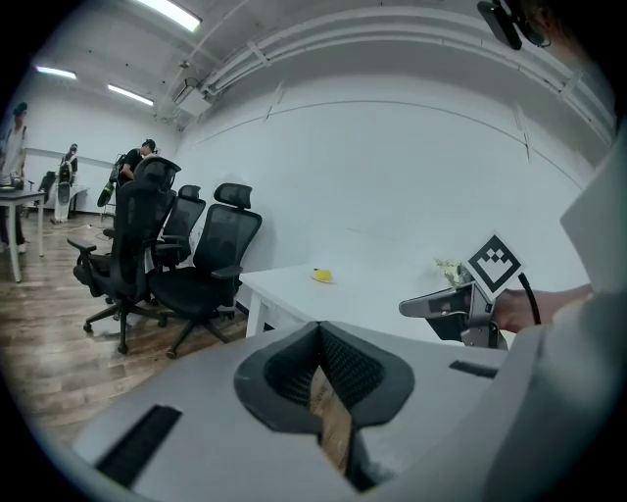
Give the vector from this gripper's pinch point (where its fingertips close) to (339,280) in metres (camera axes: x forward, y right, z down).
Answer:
(0.729, 0.134, 0.123)

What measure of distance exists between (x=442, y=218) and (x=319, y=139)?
1100 millimetres

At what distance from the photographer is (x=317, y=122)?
1090 millimetres

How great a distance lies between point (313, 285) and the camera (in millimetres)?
659

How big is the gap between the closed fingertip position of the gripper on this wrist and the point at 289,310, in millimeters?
363

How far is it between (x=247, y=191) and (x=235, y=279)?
707mm

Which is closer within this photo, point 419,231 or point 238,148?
point 419,231

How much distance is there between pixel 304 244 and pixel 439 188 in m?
1.012

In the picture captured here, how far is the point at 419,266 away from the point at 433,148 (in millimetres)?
812

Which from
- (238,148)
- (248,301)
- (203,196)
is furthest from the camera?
(203,196)

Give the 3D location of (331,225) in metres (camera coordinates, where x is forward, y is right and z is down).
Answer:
(1.031, 0.118, -0.181)

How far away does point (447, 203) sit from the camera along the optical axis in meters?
0.714

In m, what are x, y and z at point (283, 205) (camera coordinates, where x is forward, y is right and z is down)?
(1.214, -0.267, -0.385)

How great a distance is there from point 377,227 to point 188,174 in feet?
12.195

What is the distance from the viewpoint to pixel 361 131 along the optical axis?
93.4 centimetres

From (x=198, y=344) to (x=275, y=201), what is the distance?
134.4cm

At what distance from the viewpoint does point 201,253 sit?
3.582 ft

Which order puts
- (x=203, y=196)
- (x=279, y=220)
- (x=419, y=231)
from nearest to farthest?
(x=419, y=231) → (x=279, y=220) → (x=203, y=196)

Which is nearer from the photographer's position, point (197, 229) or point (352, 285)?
point (352, 285)

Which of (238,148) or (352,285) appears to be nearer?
(352,285)

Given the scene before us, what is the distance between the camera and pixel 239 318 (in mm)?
1339

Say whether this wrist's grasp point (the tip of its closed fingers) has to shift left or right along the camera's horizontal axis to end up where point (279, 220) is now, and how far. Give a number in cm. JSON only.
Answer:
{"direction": "left", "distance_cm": 30.9}

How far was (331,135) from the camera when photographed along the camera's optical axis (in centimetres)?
103.4

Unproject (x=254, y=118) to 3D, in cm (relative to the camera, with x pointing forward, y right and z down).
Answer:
(148.0, -79.9, -174.6)

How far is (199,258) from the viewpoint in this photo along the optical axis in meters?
1.089

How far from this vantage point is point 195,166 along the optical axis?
7.260 feet

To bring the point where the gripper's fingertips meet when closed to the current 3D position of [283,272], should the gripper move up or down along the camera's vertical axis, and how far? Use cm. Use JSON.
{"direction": "down", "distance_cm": 5.6}
